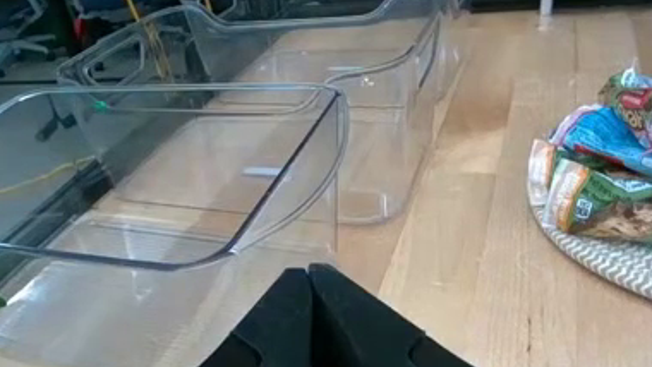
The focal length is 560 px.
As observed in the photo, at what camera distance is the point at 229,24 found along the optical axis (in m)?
0.523

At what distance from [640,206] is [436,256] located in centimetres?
10.3

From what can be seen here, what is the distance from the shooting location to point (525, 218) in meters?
0.353

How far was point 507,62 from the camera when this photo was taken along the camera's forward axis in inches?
22.14

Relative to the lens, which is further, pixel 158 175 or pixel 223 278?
pixel 158 175

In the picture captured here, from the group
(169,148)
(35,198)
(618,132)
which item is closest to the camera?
(618,132)

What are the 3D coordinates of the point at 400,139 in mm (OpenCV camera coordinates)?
(44, -27, 352)

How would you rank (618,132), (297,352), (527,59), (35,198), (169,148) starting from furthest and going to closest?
(527,59) > (169,148) > (35,198) > (618,132) > (297,352)

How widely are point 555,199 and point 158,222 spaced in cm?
25.9

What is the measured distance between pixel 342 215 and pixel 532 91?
0.225 meters

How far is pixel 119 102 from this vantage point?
37.2 centimetres

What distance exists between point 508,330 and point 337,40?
354 mm

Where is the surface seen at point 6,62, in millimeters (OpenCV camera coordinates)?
(-2604, -992, 4198)

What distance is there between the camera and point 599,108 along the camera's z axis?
352 millimetres

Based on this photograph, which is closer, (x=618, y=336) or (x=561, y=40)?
(x=618, y=336)

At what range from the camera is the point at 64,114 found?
0.387m

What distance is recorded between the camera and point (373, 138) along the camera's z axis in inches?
13.82

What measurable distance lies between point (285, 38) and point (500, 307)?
354mm

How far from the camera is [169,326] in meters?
0.305

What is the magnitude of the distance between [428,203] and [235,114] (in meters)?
0.139

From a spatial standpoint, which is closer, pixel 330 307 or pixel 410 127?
pixel 330 307

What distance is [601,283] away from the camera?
0.987 feet

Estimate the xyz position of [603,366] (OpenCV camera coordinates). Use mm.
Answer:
(119, 80, 259)
